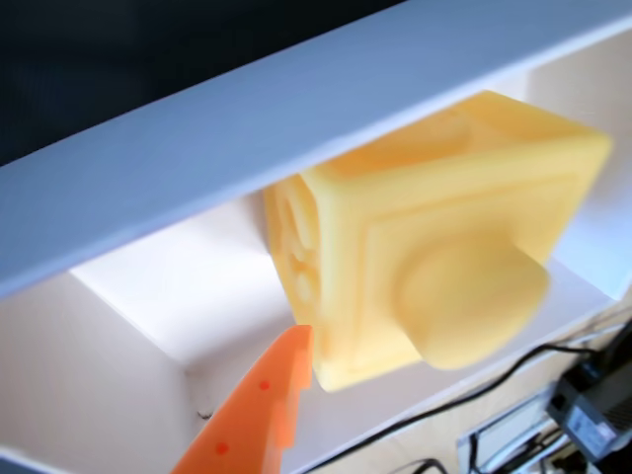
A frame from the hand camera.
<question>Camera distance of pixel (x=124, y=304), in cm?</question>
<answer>Close to 18.5 centimeters.</answer>
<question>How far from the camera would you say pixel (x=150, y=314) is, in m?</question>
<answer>Close to 0.195 meters.</answer>
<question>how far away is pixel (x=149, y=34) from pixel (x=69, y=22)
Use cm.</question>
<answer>2.7 centimeters or so.</answer>
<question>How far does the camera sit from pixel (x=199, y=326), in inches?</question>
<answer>It's roughly 8.3 inches from the lens.</answer>
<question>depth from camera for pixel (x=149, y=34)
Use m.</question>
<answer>Close to 0.133 meters.</answer>
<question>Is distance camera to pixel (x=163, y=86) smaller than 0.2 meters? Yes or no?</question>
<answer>yes</answer>
